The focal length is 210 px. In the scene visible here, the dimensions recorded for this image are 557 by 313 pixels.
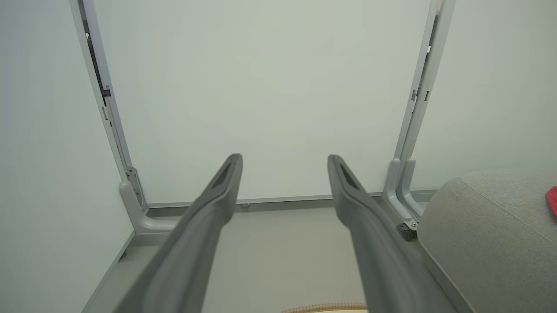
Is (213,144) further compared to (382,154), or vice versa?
(382,154)

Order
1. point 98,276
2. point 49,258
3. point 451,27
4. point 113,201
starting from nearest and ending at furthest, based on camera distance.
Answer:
point 49,258, point 98,276, point 113,201, point 451,27

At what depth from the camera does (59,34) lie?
38.9 cm

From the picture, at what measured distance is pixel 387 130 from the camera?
76.9 cm

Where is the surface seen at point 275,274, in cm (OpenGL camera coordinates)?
(-0.8, -36.9, -62.5)

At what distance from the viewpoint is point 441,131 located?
793 mm

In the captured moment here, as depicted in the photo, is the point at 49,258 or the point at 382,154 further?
the point at 382,154

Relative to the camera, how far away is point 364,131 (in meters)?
0.761

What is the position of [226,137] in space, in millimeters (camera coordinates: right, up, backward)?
(-168, 42, -705)

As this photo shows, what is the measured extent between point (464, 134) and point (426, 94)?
269 mm

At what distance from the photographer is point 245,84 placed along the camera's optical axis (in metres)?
0.645

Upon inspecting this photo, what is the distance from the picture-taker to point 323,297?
0.565 metres

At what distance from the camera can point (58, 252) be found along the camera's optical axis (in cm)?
38.9

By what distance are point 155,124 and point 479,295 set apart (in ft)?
3.017

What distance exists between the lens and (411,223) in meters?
0.740

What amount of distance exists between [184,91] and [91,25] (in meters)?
0.274

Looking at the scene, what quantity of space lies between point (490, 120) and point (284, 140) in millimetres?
813

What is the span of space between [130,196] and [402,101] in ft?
3.013

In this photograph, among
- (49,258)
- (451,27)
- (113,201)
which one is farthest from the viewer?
(451,27)

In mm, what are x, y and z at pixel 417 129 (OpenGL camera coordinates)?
(513, 75, -780)

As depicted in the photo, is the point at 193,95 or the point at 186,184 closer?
the point at 193,95

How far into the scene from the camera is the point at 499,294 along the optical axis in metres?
0.375

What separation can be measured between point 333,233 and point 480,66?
77.8 centimetres
